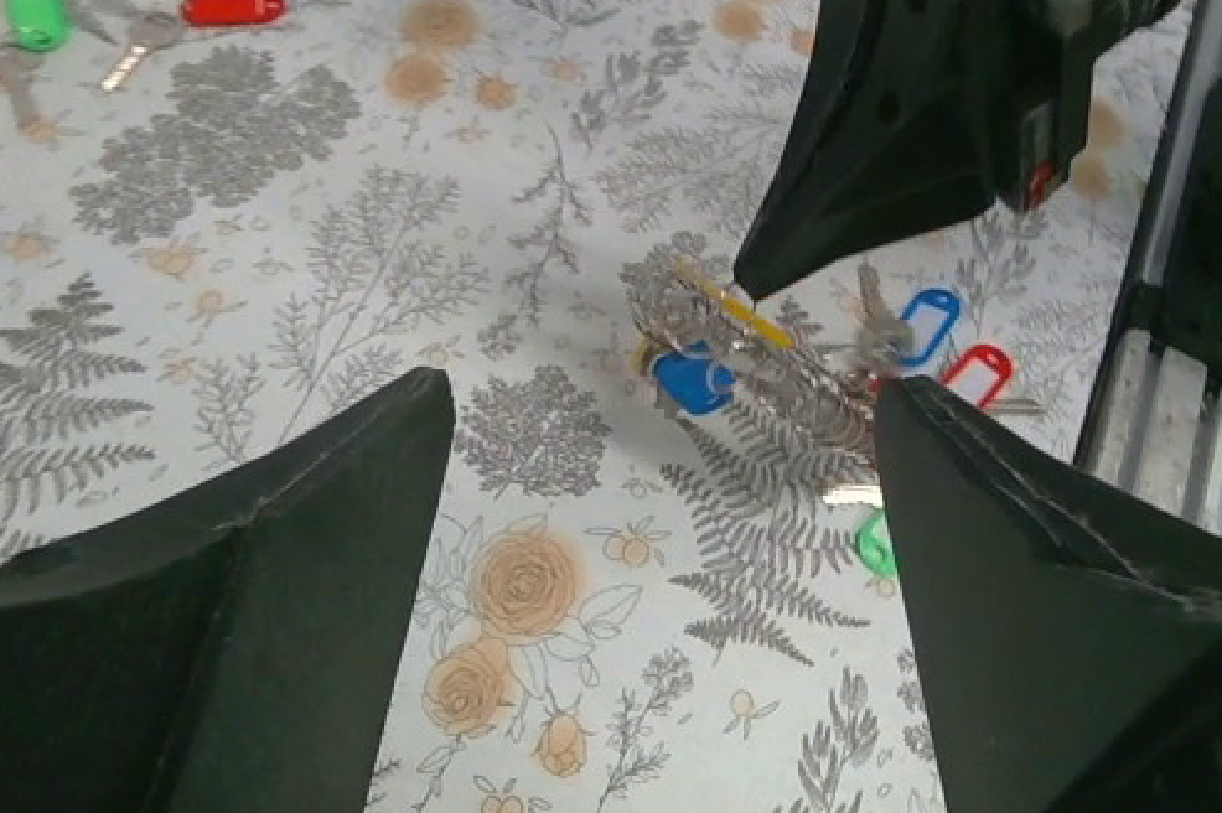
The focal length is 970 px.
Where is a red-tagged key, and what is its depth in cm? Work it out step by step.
Pixel: (211, 11)
Edges: (182, 8), (286, 8)
Apparent span = 286 - 182 = 104 px
Physical span ≈ 4.9 cm
Depth = focal length · physical span / apparent span = 970 · 4.9 / 104 = 45.7 cm
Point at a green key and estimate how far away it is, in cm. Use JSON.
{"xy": [35, 6], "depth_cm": 45.6}
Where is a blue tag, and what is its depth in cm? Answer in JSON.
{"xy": [933, 311], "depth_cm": 45.0}
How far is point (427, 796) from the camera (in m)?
0.318
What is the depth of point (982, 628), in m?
0.099
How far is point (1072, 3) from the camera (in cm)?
21.1
